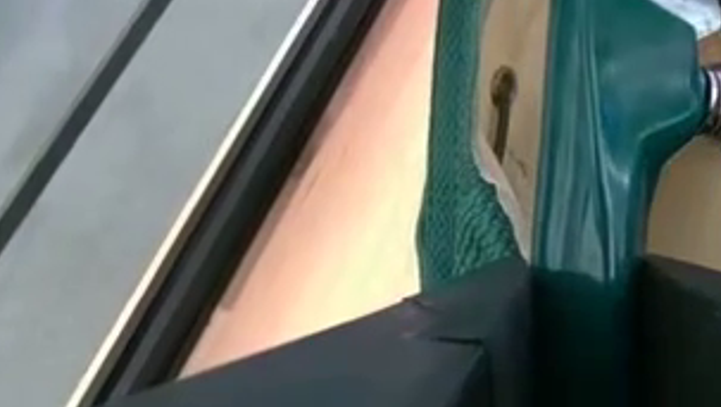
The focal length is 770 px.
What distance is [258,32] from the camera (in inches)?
69.41

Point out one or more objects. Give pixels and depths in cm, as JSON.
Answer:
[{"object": "shears", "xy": [577, 203], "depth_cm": 9.0}]

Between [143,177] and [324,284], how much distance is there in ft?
4.809

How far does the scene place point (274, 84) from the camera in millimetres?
357

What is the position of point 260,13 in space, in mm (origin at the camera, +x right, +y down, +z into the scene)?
(-218, -431, 1791)

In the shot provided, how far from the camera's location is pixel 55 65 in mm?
2057

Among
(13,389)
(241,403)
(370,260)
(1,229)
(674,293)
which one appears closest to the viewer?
(241,403)

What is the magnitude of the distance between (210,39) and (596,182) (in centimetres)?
181.1

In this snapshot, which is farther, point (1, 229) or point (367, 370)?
point (1, 229)

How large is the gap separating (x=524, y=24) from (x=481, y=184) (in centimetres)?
2.5

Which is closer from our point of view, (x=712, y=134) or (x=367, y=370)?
(x=367, y=370)

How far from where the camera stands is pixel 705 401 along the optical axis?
72 mm

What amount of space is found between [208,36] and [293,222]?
1.582 meters

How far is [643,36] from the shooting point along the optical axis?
0.301ft

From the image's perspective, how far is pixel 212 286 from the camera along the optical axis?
331 millimetres

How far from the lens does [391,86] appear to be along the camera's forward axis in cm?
34.3

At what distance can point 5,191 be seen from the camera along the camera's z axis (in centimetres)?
190.7

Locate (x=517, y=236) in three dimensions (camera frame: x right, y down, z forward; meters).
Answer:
(0.022, 0.005, 0.107)
